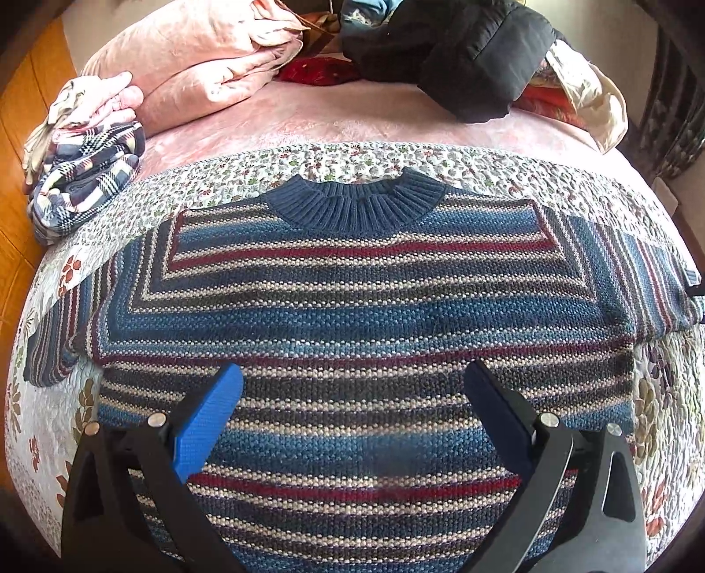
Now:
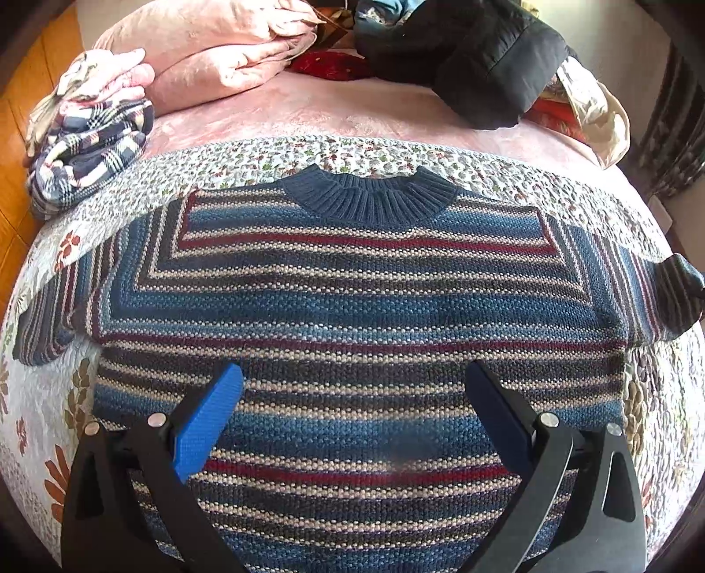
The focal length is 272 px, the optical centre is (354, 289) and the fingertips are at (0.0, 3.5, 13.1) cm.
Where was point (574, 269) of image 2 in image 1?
[575, 263]
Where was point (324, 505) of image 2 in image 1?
[310, 520]
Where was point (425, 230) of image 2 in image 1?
[411, 234]
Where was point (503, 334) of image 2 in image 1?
[496, 341]
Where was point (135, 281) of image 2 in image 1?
[130, 304]
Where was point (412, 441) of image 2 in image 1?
[398, 457]
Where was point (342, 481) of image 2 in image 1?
[327, 496]
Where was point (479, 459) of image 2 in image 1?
[471, 475]
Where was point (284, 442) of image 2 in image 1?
[270, 458]
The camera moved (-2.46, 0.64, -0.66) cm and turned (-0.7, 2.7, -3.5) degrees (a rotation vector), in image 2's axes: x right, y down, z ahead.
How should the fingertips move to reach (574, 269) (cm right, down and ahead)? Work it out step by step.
Same point in image 1: (575, 263)
Lens distortion: too large to triangulate
Depth by eye ≈ 22.6 cm
Right of the camera ≈ 24.3 cm
Down from the camera ≈ -2.3 cm
From the fingertips = (right, down, depth) - fingertips = (24.3, -2.3, 22.6) - (0.0, 3.5, 13.1) = (24.3, -5.8, 9.5) cm
Between the fingers? no
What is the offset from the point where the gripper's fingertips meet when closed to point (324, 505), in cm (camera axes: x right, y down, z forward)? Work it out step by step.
Same point in image 1: (310, 520)
Lens distortion: too large to triangulate
Depth by eye ≈ 13.6 cm
Right of the camera ≈ -1.9 cm
Down from the camera ≈ 14.1 cm
From the fingertips = (right, down, depth) - fingertips = (-1.9, 14.1, 13.6) - (0.0, 3.5, 13.1) = (-1.9, 10.6, 0.5) cm
Between the fingers? no
